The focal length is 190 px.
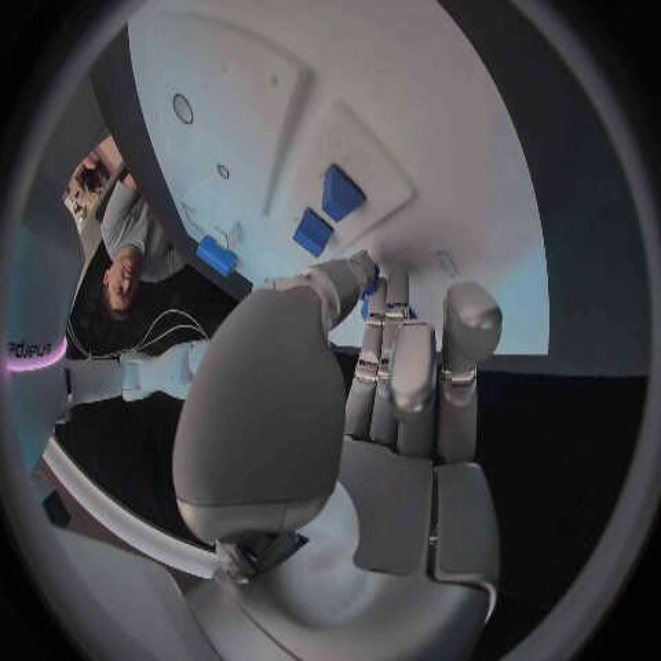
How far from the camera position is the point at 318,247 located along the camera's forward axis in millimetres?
116

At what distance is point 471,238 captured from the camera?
8.3 centimetres

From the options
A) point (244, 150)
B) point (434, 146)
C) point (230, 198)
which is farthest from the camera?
point (230, 198)

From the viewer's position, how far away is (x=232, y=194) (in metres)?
0.135

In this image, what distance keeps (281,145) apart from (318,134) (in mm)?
25

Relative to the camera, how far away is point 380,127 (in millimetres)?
62

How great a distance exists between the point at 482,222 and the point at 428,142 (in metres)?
0.043

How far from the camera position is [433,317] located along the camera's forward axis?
156 millimetres

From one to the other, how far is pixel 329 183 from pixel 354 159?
0.051ft

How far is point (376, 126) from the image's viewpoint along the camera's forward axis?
62 mm

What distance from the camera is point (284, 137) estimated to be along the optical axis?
0.254ft

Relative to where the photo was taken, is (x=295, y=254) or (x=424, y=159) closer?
(x=424, y=159)

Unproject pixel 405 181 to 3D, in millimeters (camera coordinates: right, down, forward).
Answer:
(36, -59, 77)

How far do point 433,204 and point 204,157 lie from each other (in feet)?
0.549

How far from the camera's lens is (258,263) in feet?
0.823

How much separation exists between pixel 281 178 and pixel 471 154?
4.37 inches

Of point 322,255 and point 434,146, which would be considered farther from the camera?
point 322,255

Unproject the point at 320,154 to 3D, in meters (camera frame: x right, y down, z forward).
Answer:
(-0.006, -0.072, 0.079)

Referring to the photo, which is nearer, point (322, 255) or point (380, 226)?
point (380, 226)

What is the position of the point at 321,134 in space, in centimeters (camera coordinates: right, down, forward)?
(-0.5, -7.5, 7.0)

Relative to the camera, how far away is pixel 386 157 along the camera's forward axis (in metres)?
0.071

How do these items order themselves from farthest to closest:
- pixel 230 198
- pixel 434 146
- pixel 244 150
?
pixel 230 198 > pixel 244 150 > pixel 434 146
